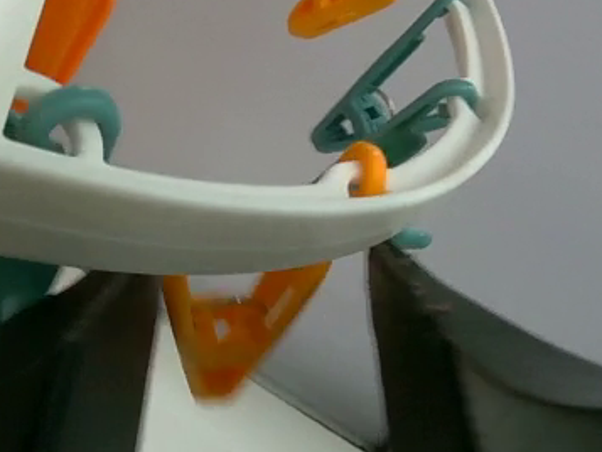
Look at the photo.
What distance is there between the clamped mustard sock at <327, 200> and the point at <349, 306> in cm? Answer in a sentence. I can't find the clamped mustard sock in this picture.
